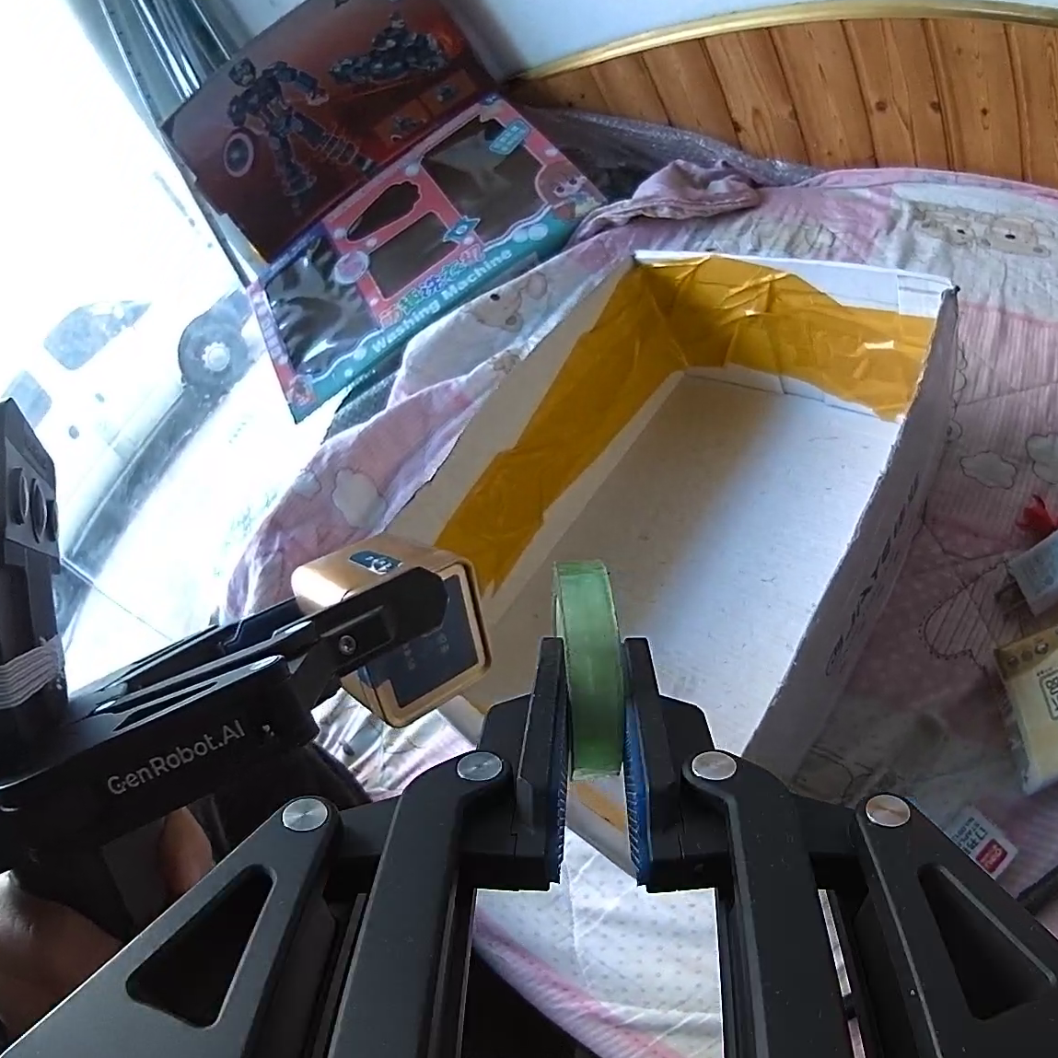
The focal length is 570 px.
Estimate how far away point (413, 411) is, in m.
0.553
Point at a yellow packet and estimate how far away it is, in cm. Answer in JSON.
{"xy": [1055, 709], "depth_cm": 18.1}
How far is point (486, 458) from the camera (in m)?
0.345
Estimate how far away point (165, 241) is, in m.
3.245
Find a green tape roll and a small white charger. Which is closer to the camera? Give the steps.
Green tape roll: pixel (586, 663), depth ~ 10.6 cm
Small white charger: pixel (1051, 571), depth ~ 21.9 cm
Comparison: 10.6 < 21.9
Closer to the camera: green tape roll
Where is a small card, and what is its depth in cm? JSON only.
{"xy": [982, 847], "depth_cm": 18.0}
